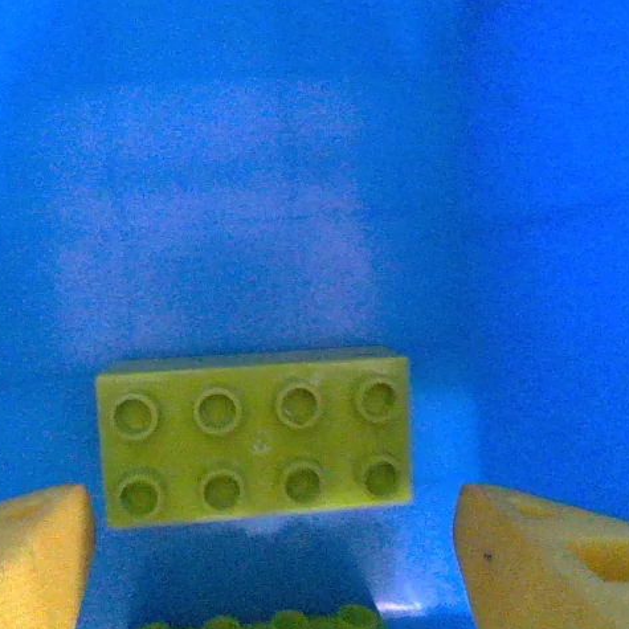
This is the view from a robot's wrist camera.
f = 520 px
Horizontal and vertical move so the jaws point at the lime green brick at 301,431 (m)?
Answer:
0.006 m right and 0.005 m up
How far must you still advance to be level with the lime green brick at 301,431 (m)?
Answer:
0.017 m
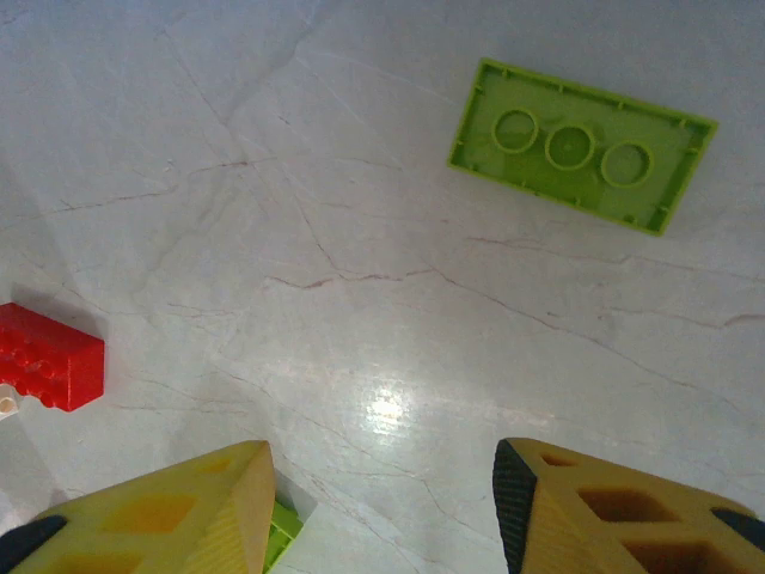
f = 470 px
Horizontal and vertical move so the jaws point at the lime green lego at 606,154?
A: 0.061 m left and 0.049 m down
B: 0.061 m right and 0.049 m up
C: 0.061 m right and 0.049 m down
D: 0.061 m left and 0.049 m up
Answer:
B
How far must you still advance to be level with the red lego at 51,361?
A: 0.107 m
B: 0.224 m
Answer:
A
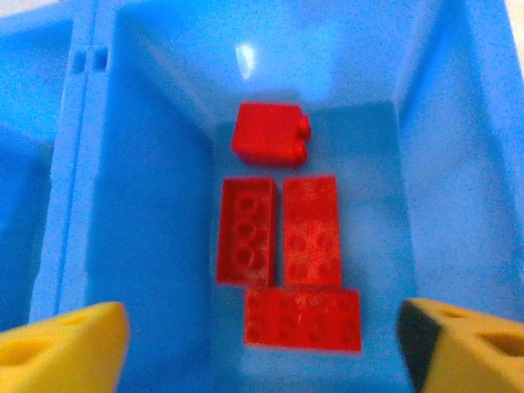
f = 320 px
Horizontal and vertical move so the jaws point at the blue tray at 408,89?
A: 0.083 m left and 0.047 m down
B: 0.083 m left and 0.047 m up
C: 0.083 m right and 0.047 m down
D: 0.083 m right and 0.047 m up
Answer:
D
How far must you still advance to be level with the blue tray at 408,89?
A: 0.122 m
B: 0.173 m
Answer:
A
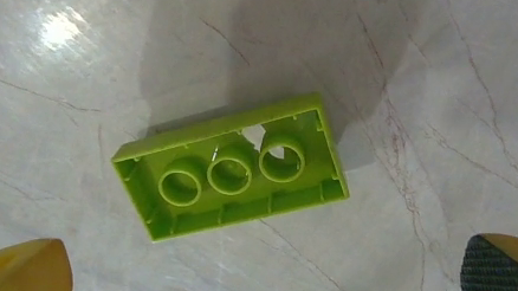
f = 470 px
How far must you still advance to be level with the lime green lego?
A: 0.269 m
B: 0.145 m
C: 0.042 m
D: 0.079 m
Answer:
C
